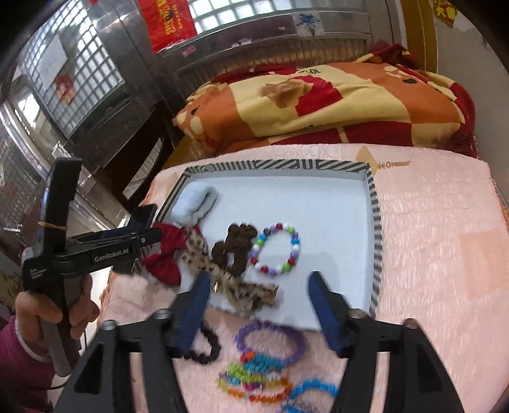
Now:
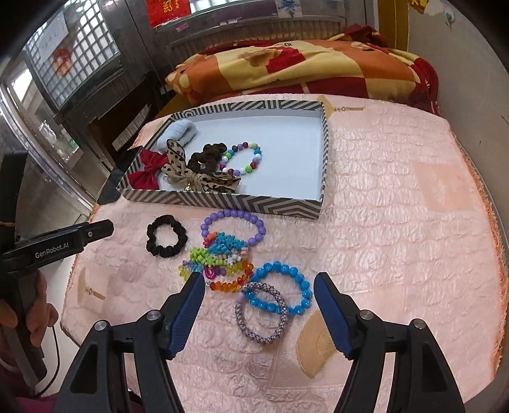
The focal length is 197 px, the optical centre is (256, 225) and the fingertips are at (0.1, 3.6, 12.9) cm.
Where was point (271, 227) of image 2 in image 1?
[312, 344]
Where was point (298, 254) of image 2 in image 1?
[337, 371]
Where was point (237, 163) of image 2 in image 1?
[272, 256]
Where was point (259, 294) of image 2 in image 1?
[297, 407]
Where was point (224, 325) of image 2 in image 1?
out of view
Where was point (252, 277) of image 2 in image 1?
[291, 396]
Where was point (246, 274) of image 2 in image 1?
[285, 392]
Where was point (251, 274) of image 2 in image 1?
[290, 392]
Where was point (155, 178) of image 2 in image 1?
[175, 262]
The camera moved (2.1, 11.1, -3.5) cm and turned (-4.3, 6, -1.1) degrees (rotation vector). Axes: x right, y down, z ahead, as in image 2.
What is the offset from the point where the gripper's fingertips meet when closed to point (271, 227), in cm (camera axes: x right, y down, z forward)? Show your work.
In image 1: (312, 344)
Lens distortion: too large to triangulate
Estimated depth ≈ 22.5 cm
Right of the camera = (x - centre x) · depth / focal length = (271 - 256) · 22.5 / 197 = 1.7 cm
Down from the camera = (y - centre y) · depth / focal length = (227 - 225) · 22.5 / 197 = 0.2 cm
From the fingertips = (right, down, depth) - fingertips = (1.7, 0.2, 22.5) - (0.1, 3.6, 12.9) = (1.6, -3.4, 9.6) cm
Between the fingers? no
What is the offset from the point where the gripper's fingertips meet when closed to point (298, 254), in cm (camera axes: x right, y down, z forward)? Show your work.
In image 1: (337, 371)
Lens distortion: too large to triangulate
Estimated depth ≈ 20.3 cm
Right of the camera = (x - centre x) · depth / focal length = (298 - 256) · 20.3 / 197 = 4.3 cm
Down from the camera = (y - centre y) · depth / focal length = (254 - 225) · 20.3 / 197 = 3.0 cm
From the fingertips = (right, down, depth) - fingertips = (4.3, 3.0, 20.3) - (0.1, 3.6, 12.9) = (4.2, -0.6, 7.4) cm
Between the fingers? no
